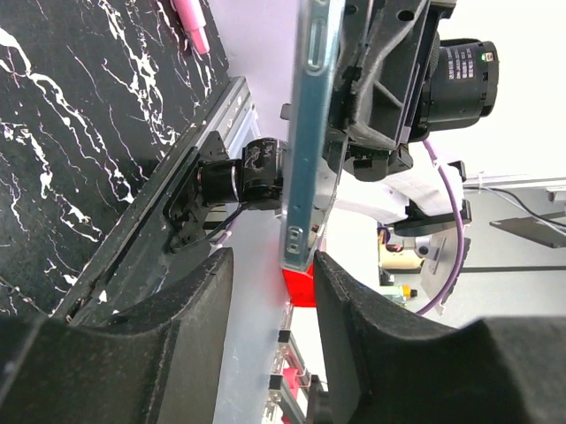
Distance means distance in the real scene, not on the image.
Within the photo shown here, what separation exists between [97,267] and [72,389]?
318mm

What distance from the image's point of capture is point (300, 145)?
0.102 meters

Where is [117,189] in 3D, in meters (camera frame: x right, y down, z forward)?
(-0.160, -0.026, 0.347)

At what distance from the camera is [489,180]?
71.1 centimetres

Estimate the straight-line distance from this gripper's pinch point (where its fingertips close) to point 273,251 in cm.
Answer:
66.8

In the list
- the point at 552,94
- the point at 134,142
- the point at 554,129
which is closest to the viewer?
the point at 134,142

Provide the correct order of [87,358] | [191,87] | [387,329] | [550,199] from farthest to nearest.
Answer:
[550,199], [191,87], [387,329], [87,358]

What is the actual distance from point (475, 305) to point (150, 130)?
2848mm

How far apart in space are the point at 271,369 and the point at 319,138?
2.452 feet

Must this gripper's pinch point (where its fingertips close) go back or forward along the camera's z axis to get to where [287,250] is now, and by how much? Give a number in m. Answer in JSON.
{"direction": "back", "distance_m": 0.025}

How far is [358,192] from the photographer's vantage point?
483mm

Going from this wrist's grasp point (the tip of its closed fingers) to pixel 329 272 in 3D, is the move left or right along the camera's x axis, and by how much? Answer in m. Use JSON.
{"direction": "right", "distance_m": 0.019}

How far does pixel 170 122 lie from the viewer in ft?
1.458

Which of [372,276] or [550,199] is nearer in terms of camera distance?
[550,199]

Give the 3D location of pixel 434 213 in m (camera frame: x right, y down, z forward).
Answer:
(0.229, -0.002, 0.499)

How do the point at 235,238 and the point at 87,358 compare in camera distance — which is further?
the point at 235,238

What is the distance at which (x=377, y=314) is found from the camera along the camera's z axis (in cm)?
7.9

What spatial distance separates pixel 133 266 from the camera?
368 mm

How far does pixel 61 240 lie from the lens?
11.15 inches

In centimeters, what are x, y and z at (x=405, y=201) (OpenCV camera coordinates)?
(19.3, -1.9, 51.7)

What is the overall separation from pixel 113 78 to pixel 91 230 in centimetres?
15.8

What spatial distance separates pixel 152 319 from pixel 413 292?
294.6 centimetres

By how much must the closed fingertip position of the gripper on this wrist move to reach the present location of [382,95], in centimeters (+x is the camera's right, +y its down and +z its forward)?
(5.5, -7.8, 2.3)

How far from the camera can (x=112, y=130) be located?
346 millimetres

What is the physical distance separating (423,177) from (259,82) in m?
0.410

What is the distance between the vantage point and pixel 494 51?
0.242 m
